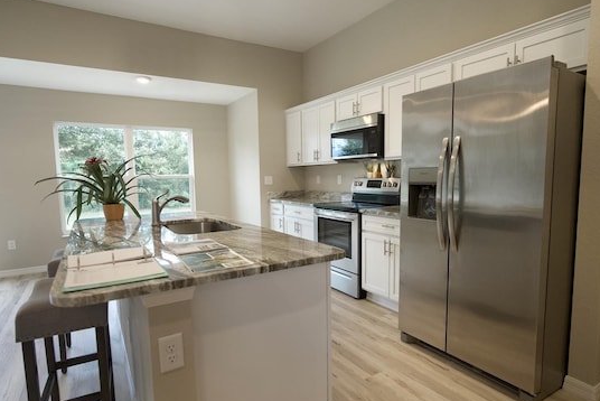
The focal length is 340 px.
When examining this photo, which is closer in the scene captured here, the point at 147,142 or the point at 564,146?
the point at 564,146

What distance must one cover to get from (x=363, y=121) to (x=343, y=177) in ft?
3.14

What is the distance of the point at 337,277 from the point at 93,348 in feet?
7.06

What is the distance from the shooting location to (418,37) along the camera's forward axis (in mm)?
3266

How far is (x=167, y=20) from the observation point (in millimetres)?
3715

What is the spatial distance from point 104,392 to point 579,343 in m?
2.38

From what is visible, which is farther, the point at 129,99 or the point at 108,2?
the point at 129,99

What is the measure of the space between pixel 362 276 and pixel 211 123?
353 centimetres

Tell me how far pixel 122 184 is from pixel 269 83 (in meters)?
2.72

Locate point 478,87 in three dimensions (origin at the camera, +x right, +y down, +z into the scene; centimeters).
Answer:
(98, -62, 189)

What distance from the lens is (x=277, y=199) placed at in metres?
4.50

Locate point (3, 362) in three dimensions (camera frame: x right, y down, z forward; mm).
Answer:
(-1963, 1074, 2246)

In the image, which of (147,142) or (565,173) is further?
(147,142)

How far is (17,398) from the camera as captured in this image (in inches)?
73.8

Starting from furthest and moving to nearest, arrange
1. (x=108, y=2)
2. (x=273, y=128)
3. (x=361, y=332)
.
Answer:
1. (x=273, y=128)
2. (x=108, y=2)
3. (x=361, y=332)

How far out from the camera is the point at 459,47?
2926 mm

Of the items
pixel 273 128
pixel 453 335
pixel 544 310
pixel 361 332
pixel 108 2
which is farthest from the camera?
pixel 273 128

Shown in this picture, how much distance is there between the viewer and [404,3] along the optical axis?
11.0 feet

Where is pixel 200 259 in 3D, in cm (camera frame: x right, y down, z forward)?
(-38, 23, 131)

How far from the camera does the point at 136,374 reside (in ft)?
5.11

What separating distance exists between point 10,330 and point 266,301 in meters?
2.67

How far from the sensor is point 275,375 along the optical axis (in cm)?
137

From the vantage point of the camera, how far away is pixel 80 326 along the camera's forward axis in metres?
1.41
